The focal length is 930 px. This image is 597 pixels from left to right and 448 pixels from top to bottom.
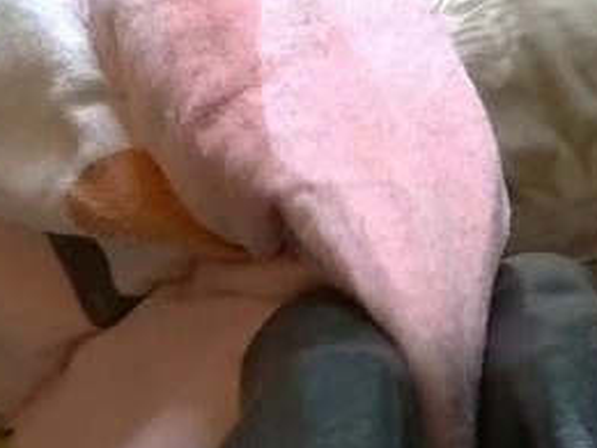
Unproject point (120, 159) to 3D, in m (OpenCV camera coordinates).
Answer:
(-0.022, -0.008, 0.113)

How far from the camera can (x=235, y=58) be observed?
0.094m

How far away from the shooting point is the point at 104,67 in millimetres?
116

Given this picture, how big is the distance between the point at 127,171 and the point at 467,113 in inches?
1.68

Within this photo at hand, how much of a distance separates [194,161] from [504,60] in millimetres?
353

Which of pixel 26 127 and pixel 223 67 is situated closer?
pixel 223 67

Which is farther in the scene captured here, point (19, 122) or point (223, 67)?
point (19, 122)

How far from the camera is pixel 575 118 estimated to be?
17.27 inches

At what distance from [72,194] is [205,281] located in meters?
0.022

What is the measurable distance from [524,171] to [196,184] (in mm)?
375

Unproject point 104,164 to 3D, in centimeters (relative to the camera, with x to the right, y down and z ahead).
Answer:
(-2.4, -0.7, 11.4)

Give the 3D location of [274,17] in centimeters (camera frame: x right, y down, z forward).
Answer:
(-0.3, -2.1, 9.6)

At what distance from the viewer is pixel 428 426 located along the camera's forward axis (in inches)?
2.86

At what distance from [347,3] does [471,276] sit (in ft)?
0.115

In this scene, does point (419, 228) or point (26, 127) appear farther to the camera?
point (26, 127)

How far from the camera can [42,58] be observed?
122 millimetres

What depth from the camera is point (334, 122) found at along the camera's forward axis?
0.088m

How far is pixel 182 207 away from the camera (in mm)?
104

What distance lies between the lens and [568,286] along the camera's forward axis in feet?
0.256

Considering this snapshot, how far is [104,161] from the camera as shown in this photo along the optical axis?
0.114 m
